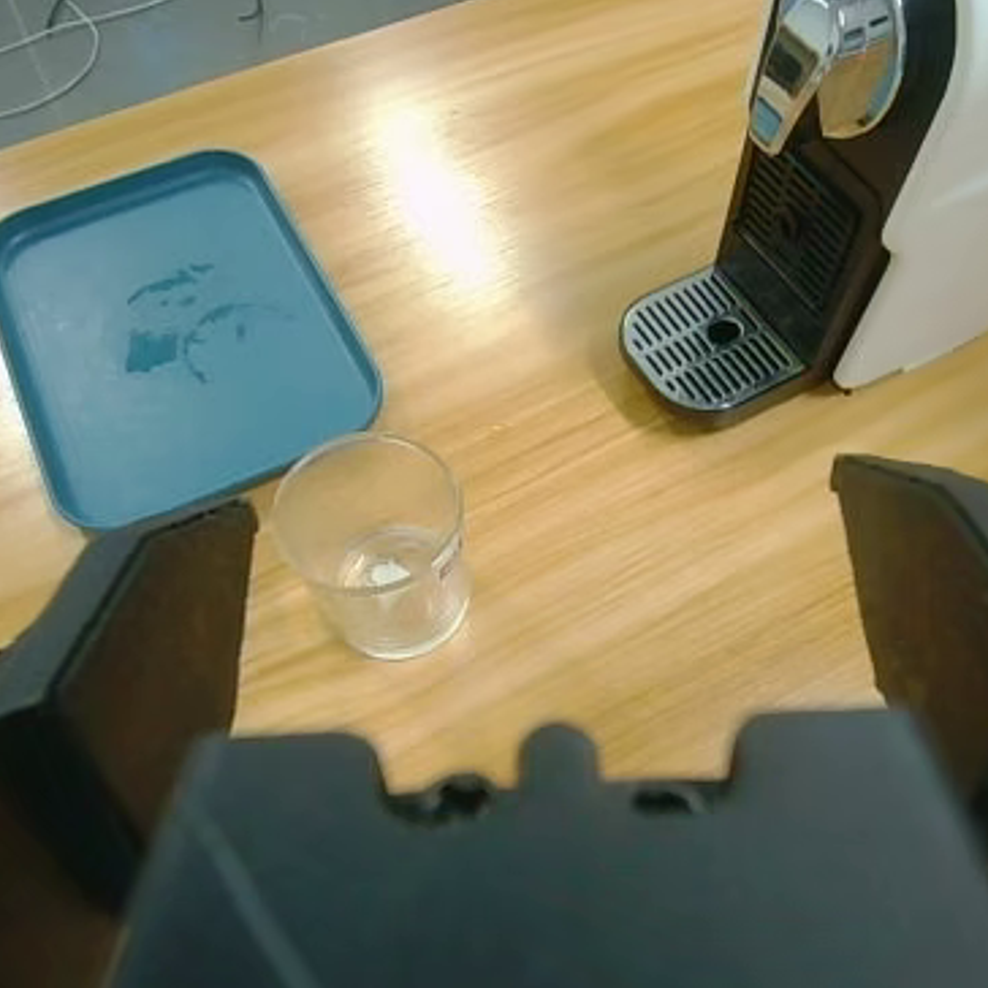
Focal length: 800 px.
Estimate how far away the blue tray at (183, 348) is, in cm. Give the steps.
True span ≈ 17.3 cm
Opposite edges: (14, 387), (325, 284)
Span in the image = √((325 - 14)² + (387 - 284)²) = 328 px
Distance from the camera = focal length · true span / span in the image = 800 · 17.3 / 328 = 42.2 cm
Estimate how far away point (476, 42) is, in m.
0.565
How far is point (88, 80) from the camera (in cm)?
169.1
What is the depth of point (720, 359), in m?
0.414
